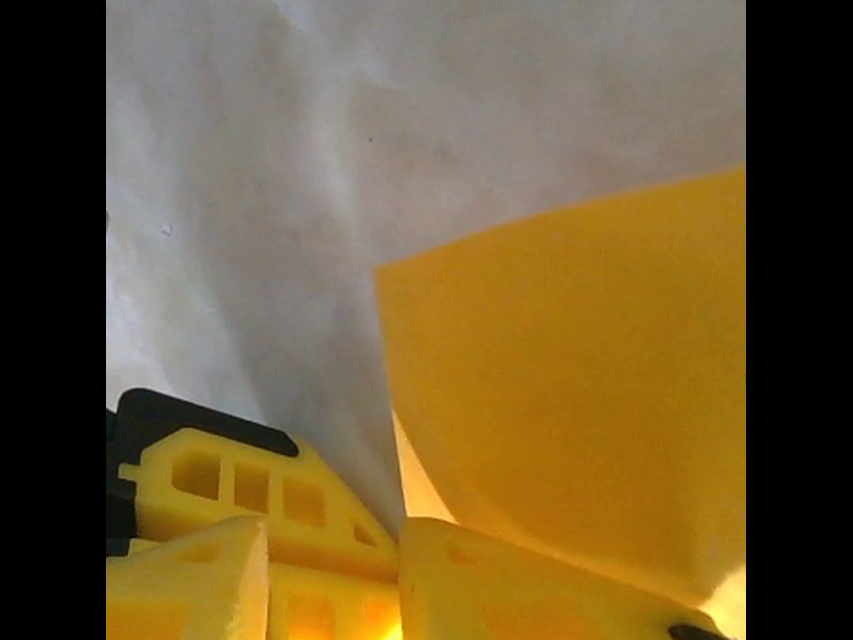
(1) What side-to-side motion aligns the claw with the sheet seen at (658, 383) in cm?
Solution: That's 4.8 cm right.
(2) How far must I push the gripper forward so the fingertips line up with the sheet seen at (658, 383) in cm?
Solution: Something like 2.0 cm.
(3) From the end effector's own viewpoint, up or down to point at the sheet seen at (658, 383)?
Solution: Up.
